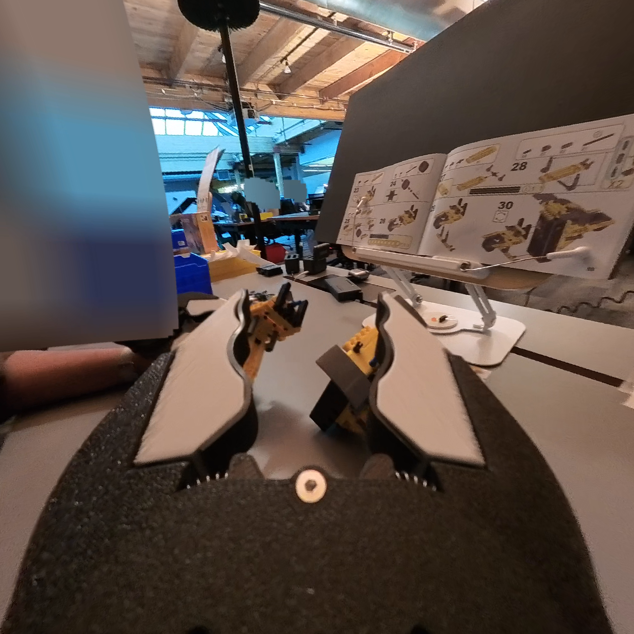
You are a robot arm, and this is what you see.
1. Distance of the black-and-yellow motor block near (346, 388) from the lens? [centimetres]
17.4 cm
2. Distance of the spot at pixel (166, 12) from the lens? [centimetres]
357.6 cm
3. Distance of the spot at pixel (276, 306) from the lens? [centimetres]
28.6 cm
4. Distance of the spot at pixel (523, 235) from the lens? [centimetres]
25.7 cm
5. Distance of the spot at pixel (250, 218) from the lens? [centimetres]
437.6 cm
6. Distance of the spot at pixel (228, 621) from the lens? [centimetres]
3.7 cm
